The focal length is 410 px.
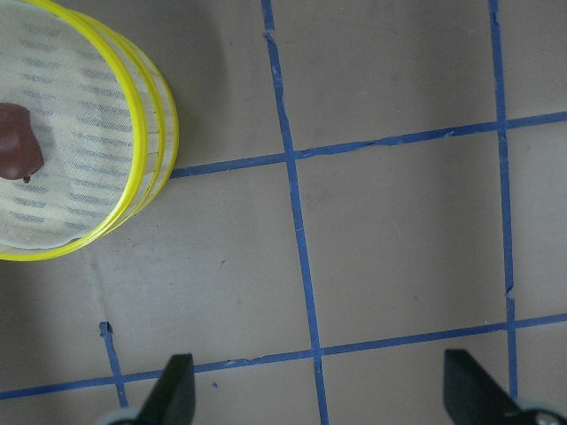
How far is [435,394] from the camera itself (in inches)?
20.22

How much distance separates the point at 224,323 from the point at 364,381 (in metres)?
0.19

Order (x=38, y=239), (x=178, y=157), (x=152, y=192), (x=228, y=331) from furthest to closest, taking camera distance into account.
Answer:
(x=228, y=331) → (x=178, y=157) → (x=152, y=192) → (x=38, y=239)

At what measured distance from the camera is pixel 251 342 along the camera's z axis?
50.0 cm

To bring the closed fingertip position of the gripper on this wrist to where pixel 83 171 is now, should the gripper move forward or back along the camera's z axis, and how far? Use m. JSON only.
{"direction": "forward", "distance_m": 0.215}

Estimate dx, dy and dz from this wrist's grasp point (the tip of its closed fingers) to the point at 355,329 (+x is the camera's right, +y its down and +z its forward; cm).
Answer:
(7.3, 8.4, 33.8)

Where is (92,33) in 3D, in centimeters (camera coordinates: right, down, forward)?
(-14.8, -13.8, 31.5)

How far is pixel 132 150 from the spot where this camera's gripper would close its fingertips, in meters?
0.28

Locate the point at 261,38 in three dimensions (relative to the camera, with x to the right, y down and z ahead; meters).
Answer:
(-0.025, -0.185, 0.438)

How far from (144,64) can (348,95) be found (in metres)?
0.21

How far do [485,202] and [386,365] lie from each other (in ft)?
0.75

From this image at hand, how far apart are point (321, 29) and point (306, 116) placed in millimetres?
91

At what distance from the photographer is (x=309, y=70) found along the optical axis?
0.44 m

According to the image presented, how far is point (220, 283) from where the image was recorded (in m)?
0.49

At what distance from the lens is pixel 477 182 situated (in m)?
0.46

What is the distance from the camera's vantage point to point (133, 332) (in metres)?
0.50

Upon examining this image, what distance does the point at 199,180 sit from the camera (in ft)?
1.52

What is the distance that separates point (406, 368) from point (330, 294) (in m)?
0.14

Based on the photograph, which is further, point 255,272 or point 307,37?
point 255,272

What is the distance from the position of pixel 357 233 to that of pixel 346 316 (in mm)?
103

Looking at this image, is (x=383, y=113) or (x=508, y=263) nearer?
(x=383, y=113)

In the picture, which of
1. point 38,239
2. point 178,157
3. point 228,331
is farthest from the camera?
point 228,331

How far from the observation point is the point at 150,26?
43.6cm

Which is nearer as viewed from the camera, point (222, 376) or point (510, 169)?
point (510, 169)

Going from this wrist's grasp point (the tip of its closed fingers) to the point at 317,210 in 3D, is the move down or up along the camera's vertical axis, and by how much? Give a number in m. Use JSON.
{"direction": "up", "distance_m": 0.060}

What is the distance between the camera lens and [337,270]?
48.4cm

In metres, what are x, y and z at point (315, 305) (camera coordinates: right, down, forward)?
(0.036, 0.111, 0.492)
